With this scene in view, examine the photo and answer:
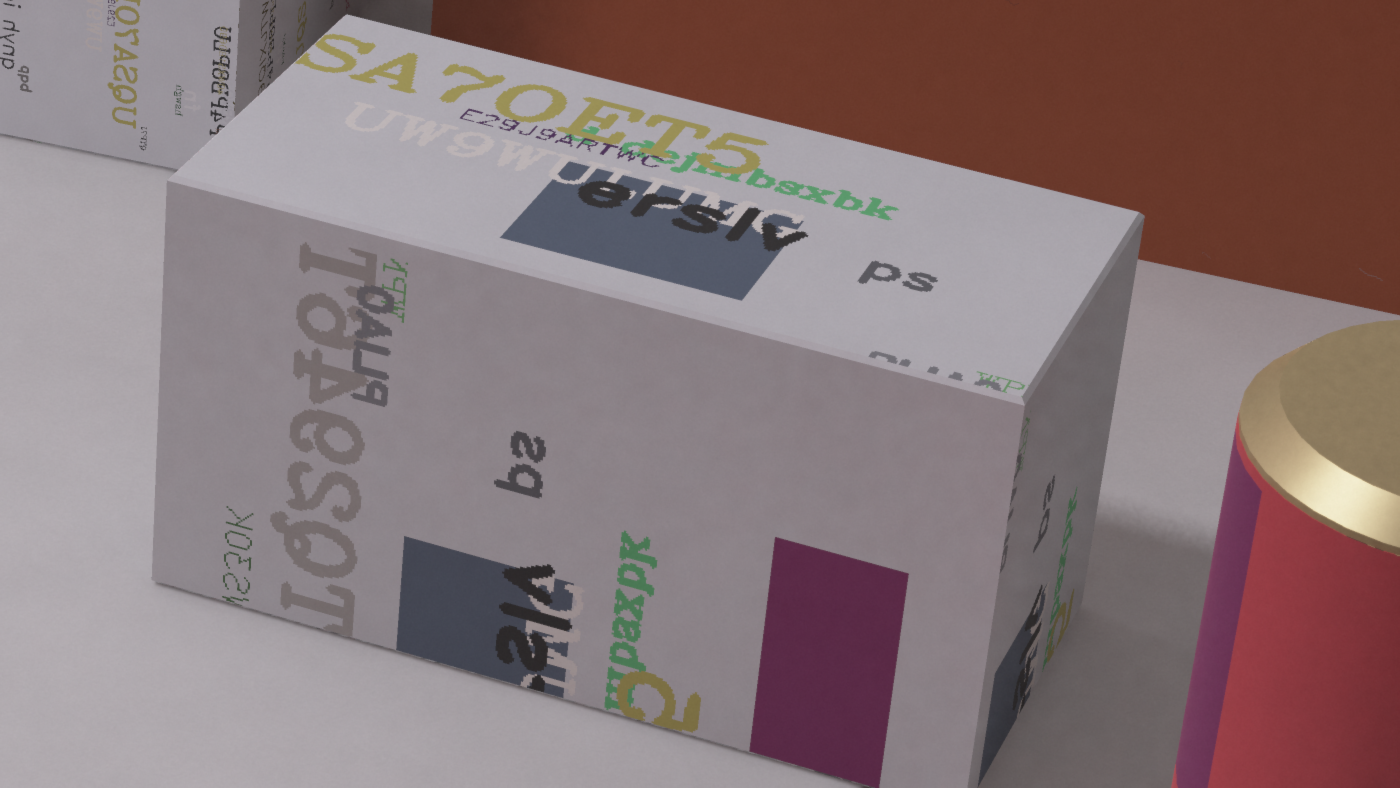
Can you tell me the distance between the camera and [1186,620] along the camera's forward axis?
2.402ft

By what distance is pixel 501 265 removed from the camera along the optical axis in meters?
0.663

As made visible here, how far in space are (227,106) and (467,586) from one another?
0.532 ft

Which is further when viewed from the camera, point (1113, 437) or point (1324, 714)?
point (1113, 437)

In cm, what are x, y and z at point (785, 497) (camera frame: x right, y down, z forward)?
(1.3, 1.5, 66.4)

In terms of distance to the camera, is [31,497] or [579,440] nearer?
[579,440]

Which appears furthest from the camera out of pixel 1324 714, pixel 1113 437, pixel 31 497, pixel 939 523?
pixel 1113 437

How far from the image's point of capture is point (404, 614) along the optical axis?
27.49 inches

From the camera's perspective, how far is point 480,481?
0.682 m

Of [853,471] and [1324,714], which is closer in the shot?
[1324,714]

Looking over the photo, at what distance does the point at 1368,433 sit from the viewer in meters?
0.520

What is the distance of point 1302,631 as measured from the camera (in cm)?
51.9

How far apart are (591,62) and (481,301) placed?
0.189m

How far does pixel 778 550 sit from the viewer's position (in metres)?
0.669

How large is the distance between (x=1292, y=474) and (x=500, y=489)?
0.192 m

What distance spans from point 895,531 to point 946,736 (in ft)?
0.114

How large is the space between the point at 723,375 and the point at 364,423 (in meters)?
0.061

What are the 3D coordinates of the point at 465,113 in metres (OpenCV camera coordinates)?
(-0.036, -0.044, 0.703)

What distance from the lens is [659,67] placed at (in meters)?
0.846

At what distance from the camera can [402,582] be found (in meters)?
0.696

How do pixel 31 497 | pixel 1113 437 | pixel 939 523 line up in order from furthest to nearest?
pixel 1113 437, pixel 31 497, pixel 939 523

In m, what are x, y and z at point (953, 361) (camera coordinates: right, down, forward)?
(0.036, -0.005, 0.650)

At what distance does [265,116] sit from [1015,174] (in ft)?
0.617
